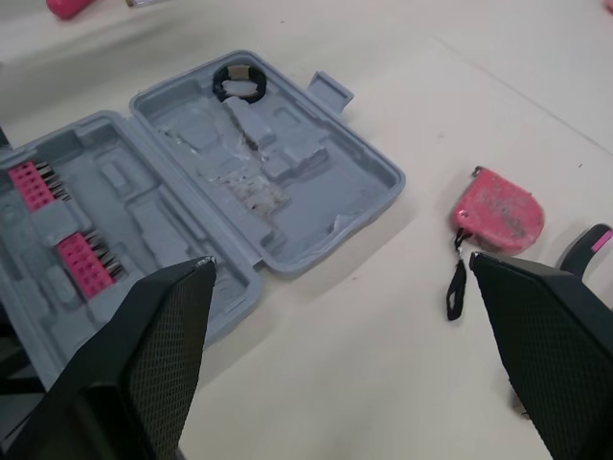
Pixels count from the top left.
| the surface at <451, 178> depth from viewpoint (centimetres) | 29.3 |
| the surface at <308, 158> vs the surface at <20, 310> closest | surface at <20, 310> |
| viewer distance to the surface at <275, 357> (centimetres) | 21.4 |
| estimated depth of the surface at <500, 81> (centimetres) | 36.2 |
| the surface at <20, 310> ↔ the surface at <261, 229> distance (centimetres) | 14.2 |
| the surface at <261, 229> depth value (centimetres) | 24.4 |
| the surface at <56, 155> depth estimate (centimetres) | 27.7 |
